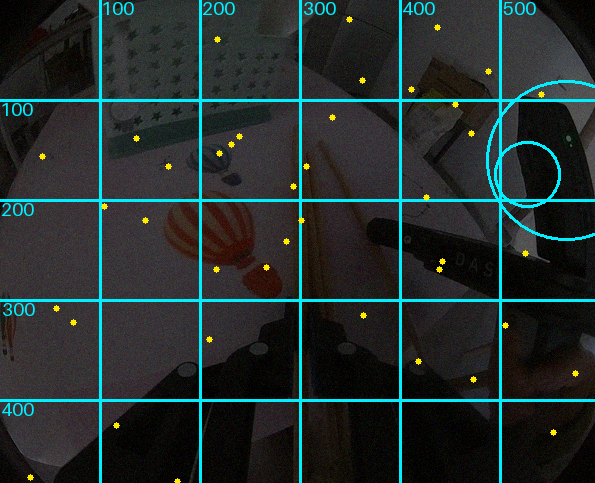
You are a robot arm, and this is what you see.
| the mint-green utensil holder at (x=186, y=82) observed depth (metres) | 0.137 |
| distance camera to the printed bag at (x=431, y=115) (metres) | 1.023 |
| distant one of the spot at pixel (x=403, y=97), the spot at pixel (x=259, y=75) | spot at pixel (x=403, y=97) |
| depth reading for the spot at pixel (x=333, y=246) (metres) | 0.163 |
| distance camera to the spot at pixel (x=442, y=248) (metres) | 0.118 |
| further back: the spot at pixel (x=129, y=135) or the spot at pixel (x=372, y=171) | spot at pixel (x=372, y=171) |
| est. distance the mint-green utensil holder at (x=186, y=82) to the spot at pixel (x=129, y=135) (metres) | 0.070 |
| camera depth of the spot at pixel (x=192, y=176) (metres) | 0.165 |
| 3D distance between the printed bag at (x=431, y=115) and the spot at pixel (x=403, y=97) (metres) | 0.745 |
